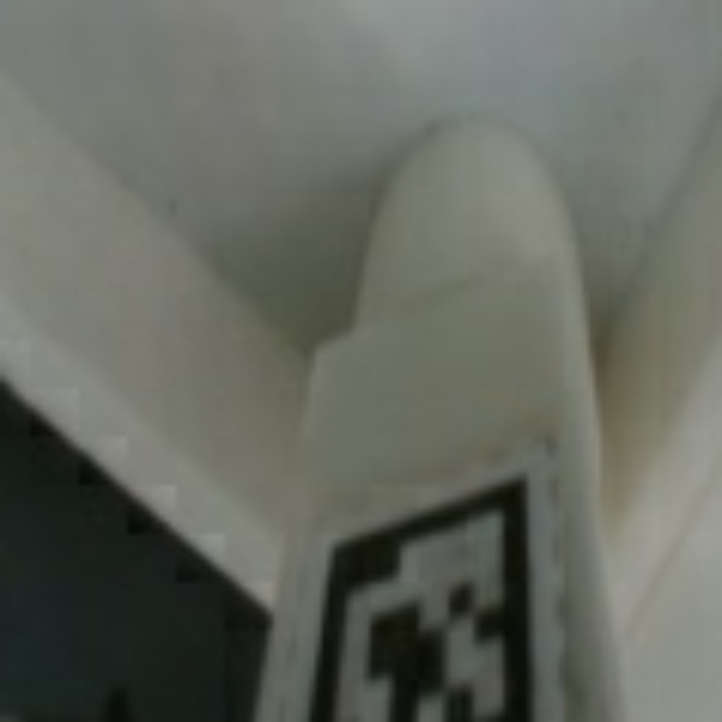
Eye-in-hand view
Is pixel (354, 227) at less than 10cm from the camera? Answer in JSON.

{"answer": false}

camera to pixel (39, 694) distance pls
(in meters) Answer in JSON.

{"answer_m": 0.176}

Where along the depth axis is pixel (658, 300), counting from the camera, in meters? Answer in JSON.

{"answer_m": 0.129}

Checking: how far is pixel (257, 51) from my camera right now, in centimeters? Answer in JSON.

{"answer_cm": 13.5}

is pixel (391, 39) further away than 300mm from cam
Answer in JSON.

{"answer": false}

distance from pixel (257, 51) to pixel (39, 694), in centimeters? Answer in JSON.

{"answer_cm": 8.1}

